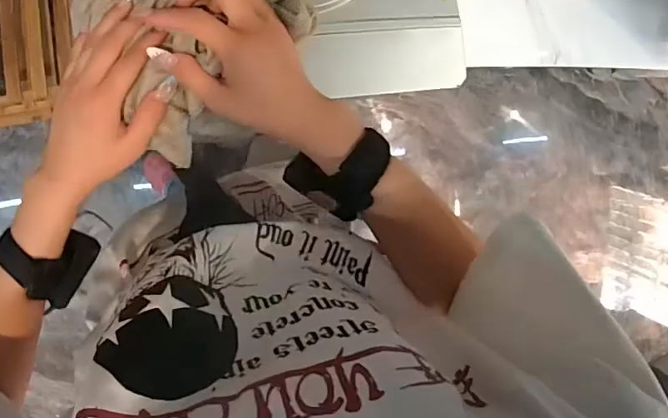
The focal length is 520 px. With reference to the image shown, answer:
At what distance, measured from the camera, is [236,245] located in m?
0.35

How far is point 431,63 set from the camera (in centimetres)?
44.3

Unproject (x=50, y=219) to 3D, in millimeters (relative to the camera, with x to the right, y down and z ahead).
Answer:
(-213, 8, 347)

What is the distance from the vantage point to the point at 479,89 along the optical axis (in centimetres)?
152.6

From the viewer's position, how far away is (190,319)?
285 mm

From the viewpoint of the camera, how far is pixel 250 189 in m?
0.47

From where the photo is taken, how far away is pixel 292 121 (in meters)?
0.36

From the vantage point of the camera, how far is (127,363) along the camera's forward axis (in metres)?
0.24

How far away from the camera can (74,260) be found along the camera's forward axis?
39.7cm

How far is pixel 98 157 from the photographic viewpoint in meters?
0.35

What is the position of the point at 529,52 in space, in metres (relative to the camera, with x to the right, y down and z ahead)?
(0.408, -0.306, 0.955)
